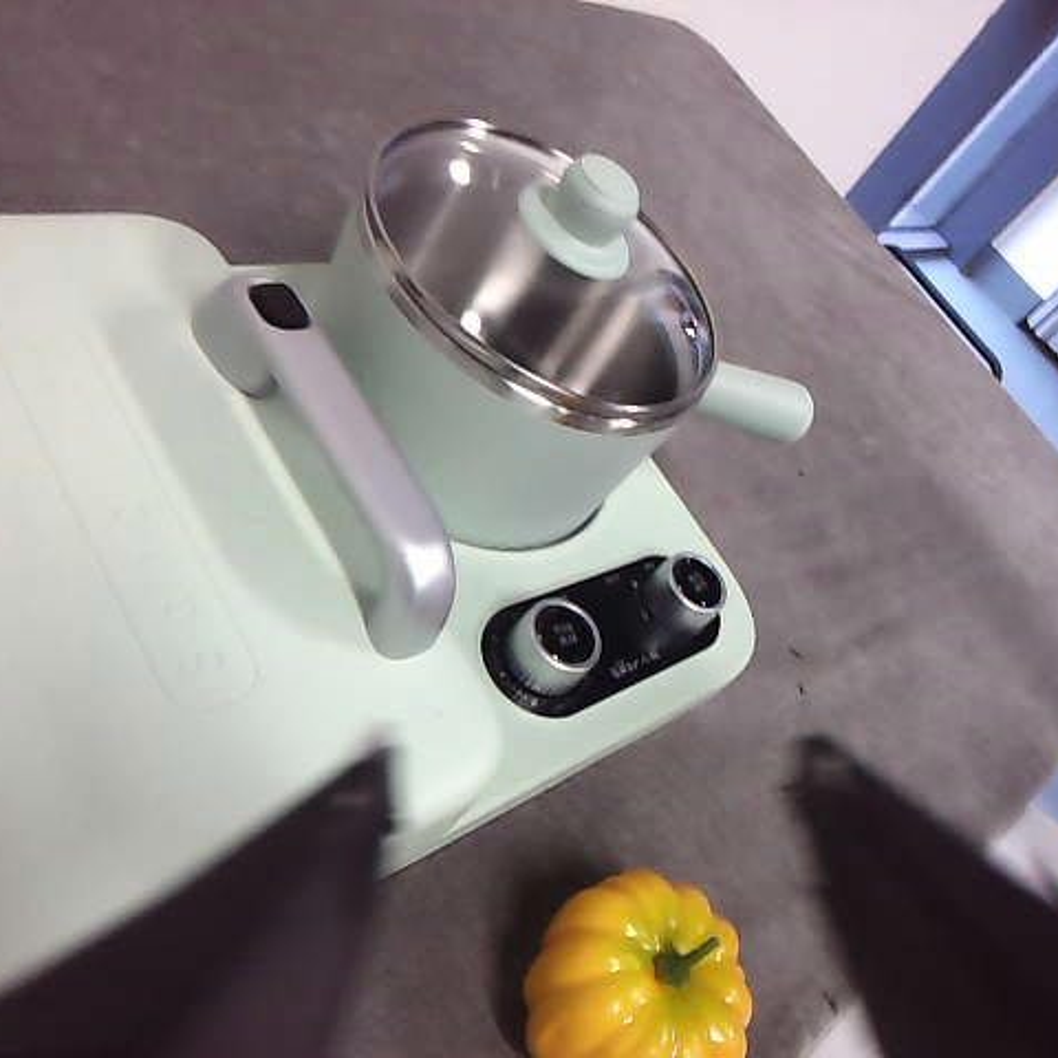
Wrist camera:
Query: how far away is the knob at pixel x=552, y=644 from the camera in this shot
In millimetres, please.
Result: Approximately 375 millimetres
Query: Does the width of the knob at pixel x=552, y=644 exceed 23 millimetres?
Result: Yes
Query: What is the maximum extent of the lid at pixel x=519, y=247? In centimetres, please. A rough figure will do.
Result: Approximately 15 centimetres
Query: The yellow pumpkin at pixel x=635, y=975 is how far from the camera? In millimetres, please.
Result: Approximately 337 millimetres
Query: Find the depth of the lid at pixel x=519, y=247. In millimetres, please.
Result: Approximately 373 millimetres
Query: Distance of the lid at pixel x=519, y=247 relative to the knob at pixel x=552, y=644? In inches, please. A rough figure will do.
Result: Approximately 6 inches
